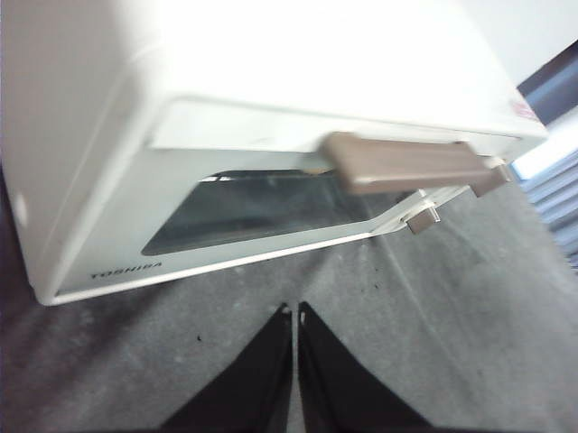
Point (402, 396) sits 38.4 cm from the camera.
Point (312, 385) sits 8.1 cm from the camera.
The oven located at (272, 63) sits 14.2 cm from the camera.
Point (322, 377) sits 7.8 cm from the camera.
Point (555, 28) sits 91.7 cm from the camera.
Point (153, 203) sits 17.1 cm from the camera.
